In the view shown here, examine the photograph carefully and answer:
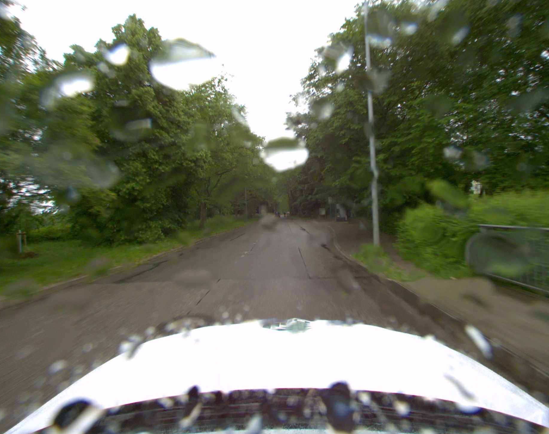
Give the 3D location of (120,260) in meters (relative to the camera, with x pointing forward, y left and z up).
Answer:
(10.13, 5.28, -1.46)

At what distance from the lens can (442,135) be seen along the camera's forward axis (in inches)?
403

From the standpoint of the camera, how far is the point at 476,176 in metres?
10.4

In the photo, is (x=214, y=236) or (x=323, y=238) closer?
(x=323, y=238)

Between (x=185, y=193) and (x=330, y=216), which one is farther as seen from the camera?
(x=330, y=216)

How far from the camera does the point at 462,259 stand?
19.5ft

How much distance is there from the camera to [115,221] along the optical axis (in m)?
15.5

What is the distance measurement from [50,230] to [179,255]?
30.5 m

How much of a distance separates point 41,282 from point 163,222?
10.0m

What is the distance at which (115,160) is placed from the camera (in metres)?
15.4

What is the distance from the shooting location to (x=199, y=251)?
1282 cm

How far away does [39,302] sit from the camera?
6.03 m

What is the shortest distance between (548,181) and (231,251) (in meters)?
11.9

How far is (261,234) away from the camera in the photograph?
20599mm

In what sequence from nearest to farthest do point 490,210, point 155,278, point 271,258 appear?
point 490,210
point 155,278
point 271,258

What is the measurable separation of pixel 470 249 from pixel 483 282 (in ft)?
2.66

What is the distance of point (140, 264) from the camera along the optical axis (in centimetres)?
987

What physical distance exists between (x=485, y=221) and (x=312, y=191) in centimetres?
4511

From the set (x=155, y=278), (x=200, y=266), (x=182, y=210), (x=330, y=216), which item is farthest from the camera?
(x=330, y=216)

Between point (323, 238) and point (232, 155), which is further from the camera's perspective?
point (232, 155)

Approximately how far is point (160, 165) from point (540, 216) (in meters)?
16.5

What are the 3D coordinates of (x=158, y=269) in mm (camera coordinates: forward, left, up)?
(8915, 3523, -1573)

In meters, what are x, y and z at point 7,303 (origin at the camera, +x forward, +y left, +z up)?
(5.44, 4.87, -1.56)
